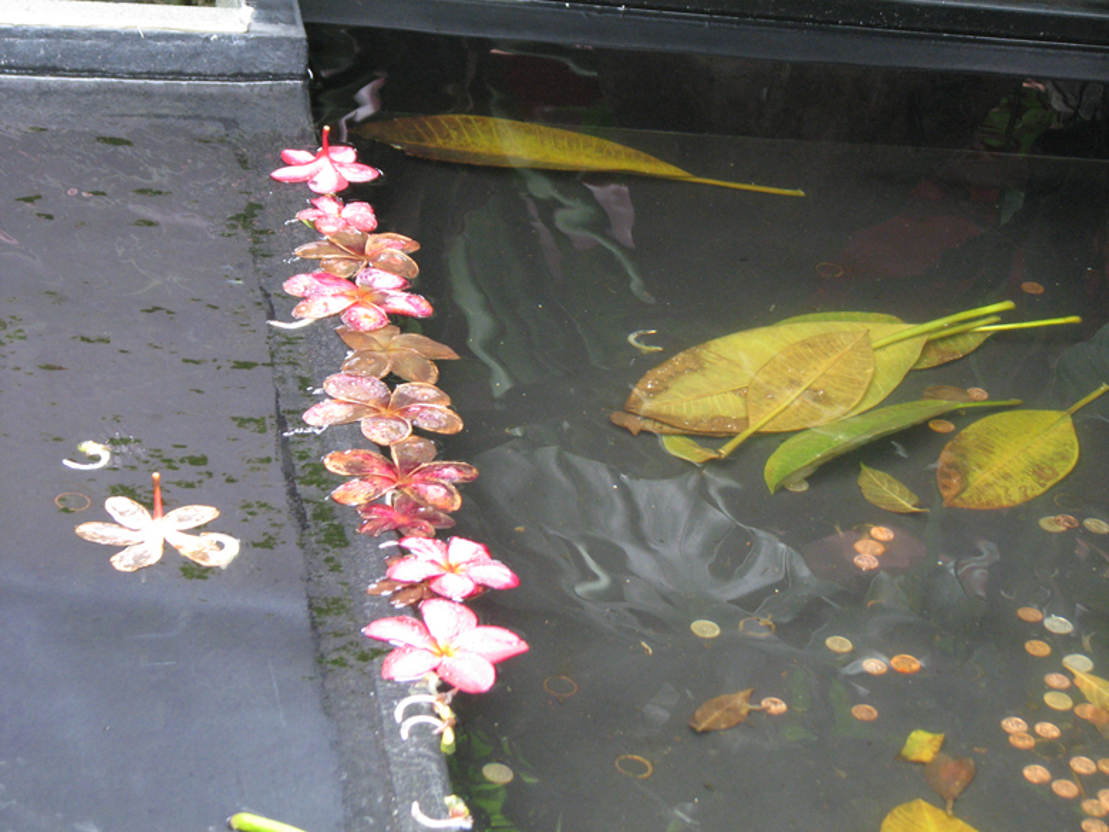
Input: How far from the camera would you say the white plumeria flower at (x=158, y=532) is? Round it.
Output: 76 cm.
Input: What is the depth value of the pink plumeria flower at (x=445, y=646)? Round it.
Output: 73 cm.
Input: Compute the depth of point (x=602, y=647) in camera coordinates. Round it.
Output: 78 cm.
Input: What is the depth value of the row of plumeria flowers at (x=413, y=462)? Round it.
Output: 86 cm.
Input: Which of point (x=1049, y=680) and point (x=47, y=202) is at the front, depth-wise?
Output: Point (x=1049, y=680).
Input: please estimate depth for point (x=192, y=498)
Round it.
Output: 79 cm.
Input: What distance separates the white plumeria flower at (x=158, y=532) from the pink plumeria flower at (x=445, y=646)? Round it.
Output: 17 cm.
